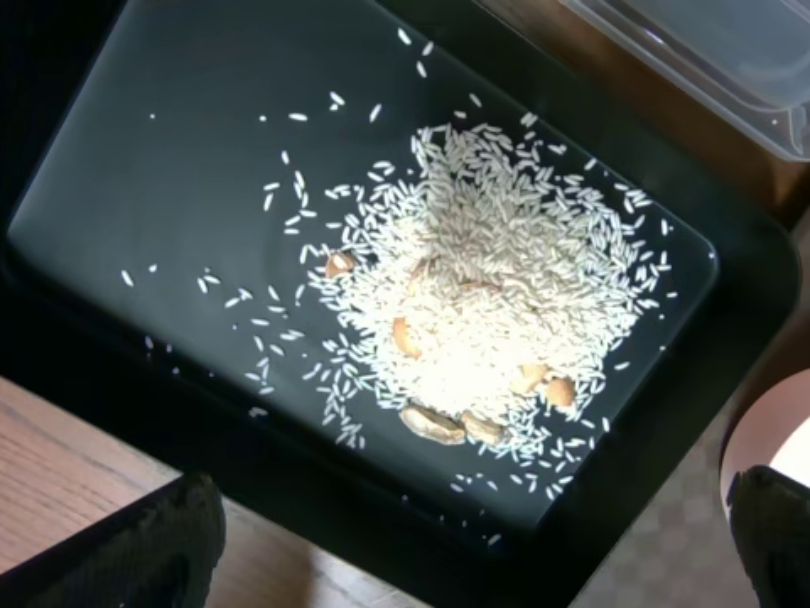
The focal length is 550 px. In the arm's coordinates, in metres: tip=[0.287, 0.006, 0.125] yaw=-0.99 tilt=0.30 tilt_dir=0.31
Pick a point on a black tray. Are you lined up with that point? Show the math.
Black tray: at (36, 336)
Going straight down, the gripper lands at: (445, 335)
Gap right in the picture ~ -0.152 m
Gap up in the picture ~ 0.002 m
Picture right, in the arm's axes = (cos(yaw), sin(yaw)) = (cos(-0.99), sin(-0.99)) = (0.549, -0.836)
Picture up, in the arm's axes = (-sin(yaw), cos(yaw)) = (0.836, 0.549)
Move = gap right * picture right + gap up * picture up = -0.152 * (0.549, -0.836) + 0.002 * (0.836, 0.549) = (-0.082, 0.128) m
Target = tip + move = (0.287, 0.006) + (-0.082, 0.128) = (0.205, 0.134) m
Distance to move = sqrt((-0.082)**2 + 0.128**2) = 0.152 m
Lined up (within 0.02 m)? 0.152 >= 0.02, so no
